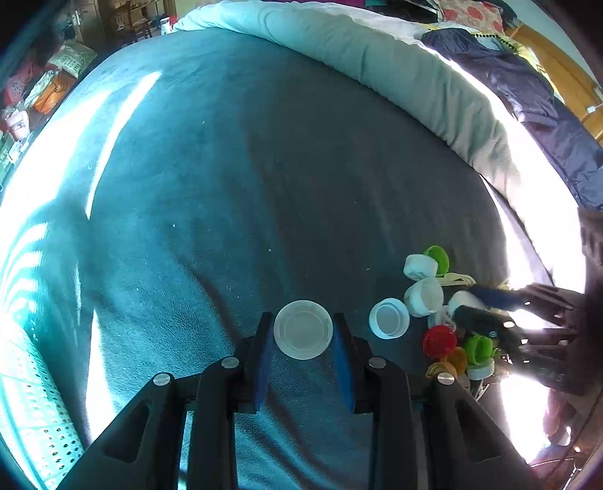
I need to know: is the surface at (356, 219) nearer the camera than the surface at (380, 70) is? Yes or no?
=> yes
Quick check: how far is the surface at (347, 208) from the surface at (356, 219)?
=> approximately 13 mm
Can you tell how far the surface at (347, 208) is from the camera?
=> approximately 207 mm
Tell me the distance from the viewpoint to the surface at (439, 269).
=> approximately 192 mm
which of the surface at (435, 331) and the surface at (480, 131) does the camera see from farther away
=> the surface at (480, 131)
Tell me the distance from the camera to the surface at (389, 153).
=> approximately 243 mm
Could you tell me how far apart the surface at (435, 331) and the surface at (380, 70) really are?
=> approximately 380 mm
